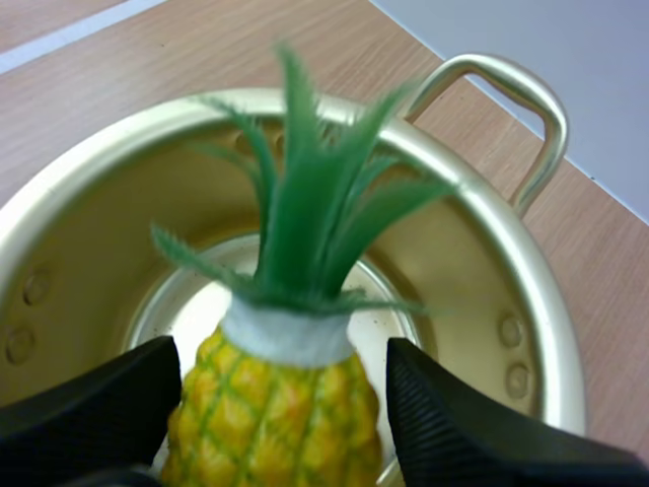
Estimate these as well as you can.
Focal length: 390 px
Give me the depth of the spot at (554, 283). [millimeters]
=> Maybe 114 mm.
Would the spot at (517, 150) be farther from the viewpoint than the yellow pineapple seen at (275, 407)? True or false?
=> true
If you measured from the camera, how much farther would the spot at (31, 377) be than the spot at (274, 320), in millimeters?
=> Depth difference is 24 mm.
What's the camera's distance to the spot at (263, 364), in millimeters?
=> Roughly 85 mm.
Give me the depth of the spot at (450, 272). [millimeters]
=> 146 mm or so.
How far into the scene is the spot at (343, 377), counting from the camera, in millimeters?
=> Looks like 87 mm.
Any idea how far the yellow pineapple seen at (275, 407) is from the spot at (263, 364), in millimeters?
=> I'd say 9 mm.
